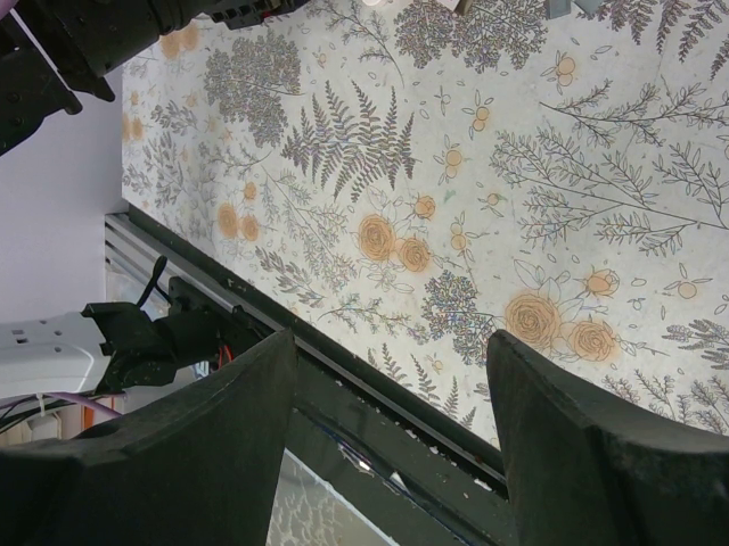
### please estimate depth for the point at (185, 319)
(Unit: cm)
57.1 cm.

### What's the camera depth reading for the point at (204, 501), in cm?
Looks like 7.8 cm.

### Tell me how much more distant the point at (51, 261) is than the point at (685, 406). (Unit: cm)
by 46.7 cm

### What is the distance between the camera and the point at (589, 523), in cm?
6.8 cm.

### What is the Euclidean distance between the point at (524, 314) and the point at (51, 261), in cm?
Straight line: 70.1 cm.

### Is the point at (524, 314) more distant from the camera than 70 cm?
No.

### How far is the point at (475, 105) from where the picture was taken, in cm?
I'd say 33.6 cm.

